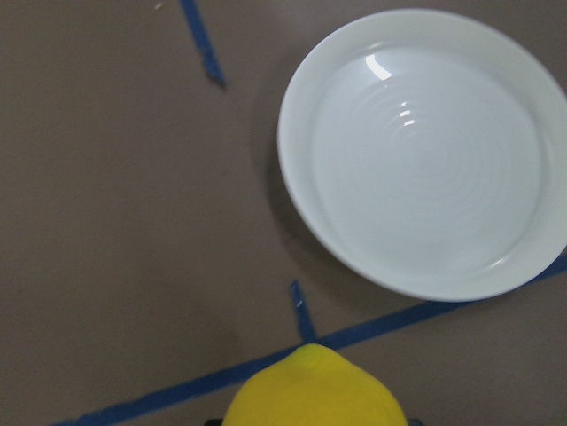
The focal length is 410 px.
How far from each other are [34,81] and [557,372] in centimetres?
37.8

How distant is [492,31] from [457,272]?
0.540ft

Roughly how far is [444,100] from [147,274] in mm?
222

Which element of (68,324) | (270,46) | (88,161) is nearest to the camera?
(68,324)

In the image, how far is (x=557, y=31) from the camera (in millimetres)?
307

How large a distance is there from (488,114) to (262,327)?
0.205 meters

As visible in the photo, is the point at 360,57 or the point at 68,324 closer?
the point at 68,324

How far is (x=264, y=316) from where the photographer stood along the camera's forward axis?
0.245 m

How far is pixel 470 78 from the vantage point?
27.9cm

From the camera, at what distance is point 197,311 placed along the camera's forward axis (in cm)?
24.3

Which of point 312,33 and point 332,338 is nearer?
point 332,338

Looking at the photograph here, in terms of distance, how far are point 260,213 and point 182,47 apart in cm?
12.6

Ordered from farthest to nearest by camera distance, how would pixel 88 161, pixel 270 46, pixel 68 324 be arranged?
1. pixel 270 46
2. pixel 88 161
3. pixel 68 324

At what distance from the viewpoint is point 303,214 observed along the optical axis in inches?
9.54

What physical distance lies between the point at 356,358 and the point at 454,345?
0.202ft

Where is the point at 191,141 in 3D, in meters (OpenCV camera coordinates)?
(-0.059, -0.047, 0.265)

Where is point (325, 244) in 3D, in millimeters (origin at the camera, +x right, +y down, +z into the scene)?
(25, 17, 241)

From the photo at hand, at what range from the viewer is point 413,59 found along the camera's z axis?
0.908 feet

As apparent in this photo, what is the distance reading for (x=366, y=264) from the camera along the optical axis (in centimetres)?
24.4

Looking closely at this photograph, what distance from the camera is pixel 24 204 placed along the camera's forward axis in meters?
0.249

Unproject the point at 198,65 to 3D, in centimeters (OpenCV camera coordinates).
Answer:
(-5.7, -10.0, 27.7)

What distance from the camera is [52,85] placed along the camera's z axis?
0.266 metres

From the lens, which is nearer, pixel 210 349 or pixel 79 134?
pixel 210 349
